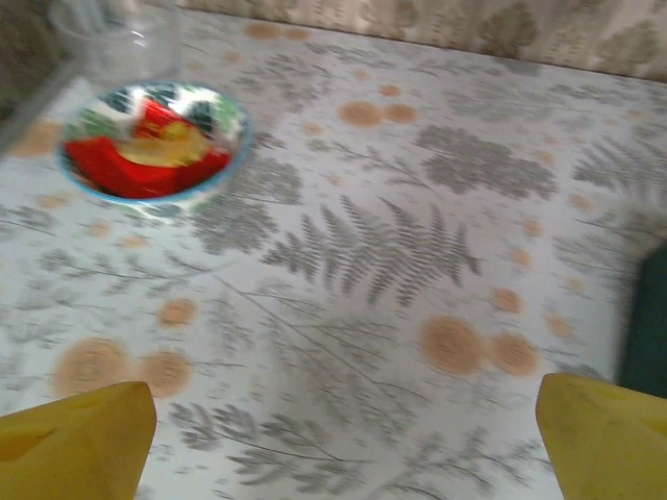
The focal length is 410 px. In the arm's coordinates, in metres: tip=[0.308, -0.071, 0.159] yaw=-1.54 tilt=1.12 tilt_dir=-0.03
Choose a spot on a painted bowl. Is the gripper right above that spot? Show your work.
Painted bowl: pixel (204, 111)
Going straight down, the gripper lands at: (309, 489)
Gap right in the image ≈ -0.093 m
Gap up in the image ≈ 0.245 m
Image right, in the arm's axes = (cos(yaw), sin(yaw)) = (cos(-1.54), sin(-1.54)) = (0.031, -1.000)
Image up, in the arm's axes = (-sin(yaw), cos(yaw)) = (1.000, 0.031)
Move = gap right × image right + gap up × image up = -0.093 × (0.031, -1.000) + 0.245 × (1.000, 0.031) = (0.242, 0.101) m
Goal = tip + move = (0.308, -0.071) + (0.242, 0.101) = (0.550, 0.030) m
Distance to move = √(0.242² + 0.101²) = 0.262 m
Lined up (within 0.02 m)? 0.262 ≥ 0.02, so no
